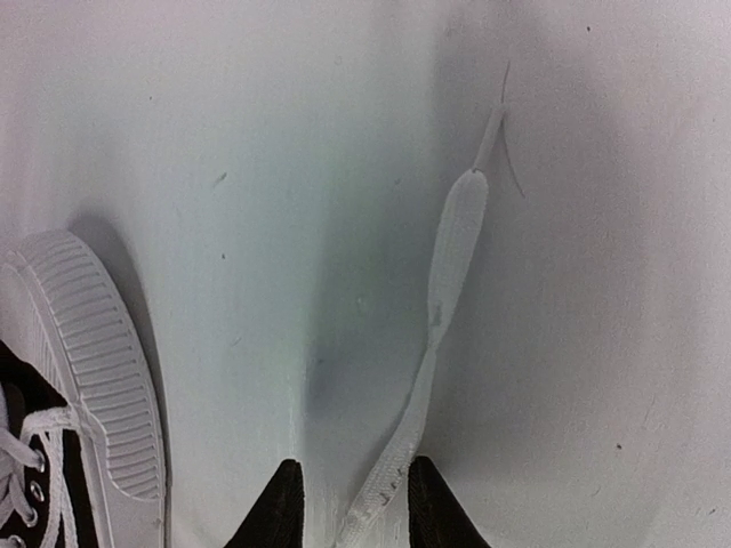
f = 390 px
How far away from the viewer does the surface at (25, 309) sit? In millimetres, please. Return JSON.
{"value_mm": 106}
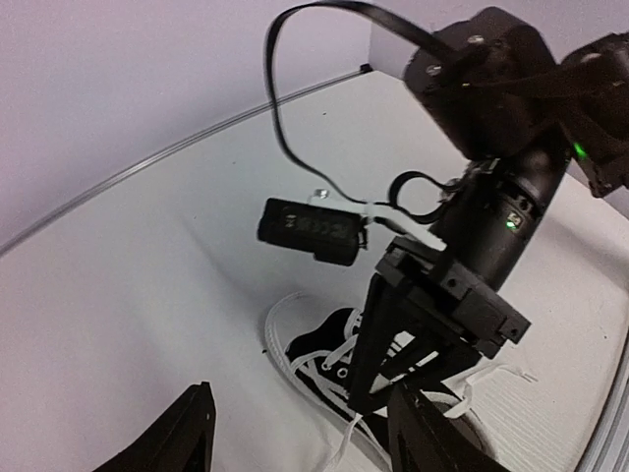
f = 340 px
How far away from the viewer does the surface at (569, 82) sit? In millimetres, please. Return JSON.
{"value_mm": 113}
